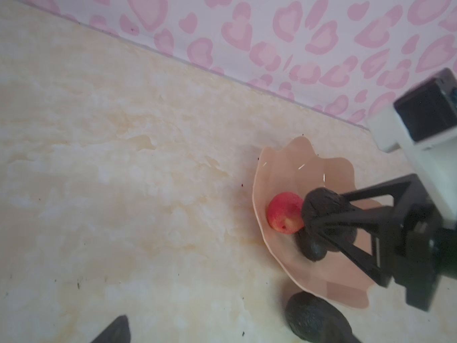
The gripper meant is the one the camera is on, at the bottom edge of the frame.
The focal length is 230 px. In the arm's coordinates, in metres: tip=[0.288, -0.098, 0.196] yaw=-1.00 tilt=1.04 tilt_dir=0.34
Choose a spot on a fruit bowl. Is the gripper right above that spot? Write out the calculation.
Fruit bowl: pixel (291, 169)
Spot straight below the gripper: (159, 339)
Gap right in the picture ≈ 0.188 m
Gap up in the picture ≈ 0.238 m
Picture right, in the arm's axes = (cos(yaw), sin(yaw)) = (cos(-1.00), sin(-1.00)) = (0.540, -0.841)
Picture up, in the arm's axes = (-sin(yaw), cos(yaw)) = (0.841, 0.540)
Move = gap right * picture right + gap up * picture up = 0.188 * (0.540, -0.841) + 0.238 * (0.841, 0.540) = (0.302, -0.030) m
Target = tip + move = (0.288, -0.098) + (0.302, -0.030) = (0.590, -0.128) m
Distance to move = sqrt(0.302^2 + (-0.030)^2) = 0.303 m
Lined up (within 0.02 m)? 0.303 >= 0.02, so no
